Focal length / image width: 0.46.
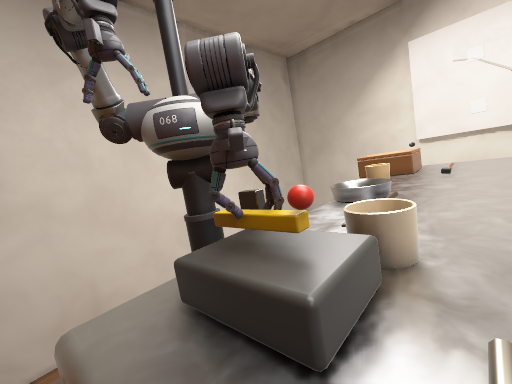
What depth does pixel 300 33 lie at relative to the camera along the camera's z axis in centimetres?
271.9

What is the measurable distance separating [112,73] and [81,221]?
106.0 centimetres

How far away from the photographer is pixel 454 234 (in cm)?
38.2

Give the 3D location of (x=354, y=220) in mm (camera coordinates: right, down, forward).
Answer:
(129, 37, 320)

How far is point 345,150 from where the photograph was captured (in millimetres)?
3036

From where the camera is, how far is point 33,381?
1.38 meters

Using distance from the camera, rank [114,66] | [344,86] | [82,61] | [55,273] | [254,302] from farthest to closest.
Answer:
1. [344,86]
2. [114,66]
3. [55,273]
4. [82,61]
5. [254,302]

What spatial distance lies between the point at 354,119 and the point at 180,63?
262.0 centimetres

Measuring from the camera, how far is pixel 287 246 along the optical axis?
0.28 meters

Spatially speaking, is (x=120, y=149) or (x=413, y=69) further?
(x=413, y=69)

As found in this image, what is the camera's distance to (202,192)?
728 millimetres

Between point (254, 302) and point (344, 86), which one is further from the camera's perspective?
point (344, 86)

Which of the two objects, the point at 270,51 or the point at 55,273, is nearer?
the point at 55,273

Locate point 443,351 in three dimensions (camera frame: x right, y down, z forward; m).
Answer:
(0.139, 0.118, 0.181)

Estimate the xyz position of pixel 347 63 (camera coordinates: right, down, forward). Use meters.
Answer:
(1.062, -1.492, 2.825)

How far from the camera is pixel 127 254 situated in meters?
1.77

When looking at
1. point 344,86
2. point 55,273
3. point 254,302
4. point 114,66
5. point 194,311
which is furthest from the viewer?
point 344,86

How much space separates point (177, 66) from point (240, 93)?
1.879 feet

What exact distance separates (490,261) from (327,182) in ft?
10.09

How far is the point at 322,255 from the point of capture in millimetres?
240

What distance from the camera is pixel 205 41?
25.3 cm

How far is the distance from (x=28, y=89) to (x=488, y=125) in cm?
341.1

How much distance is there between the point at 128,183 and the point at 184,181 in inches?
50.85
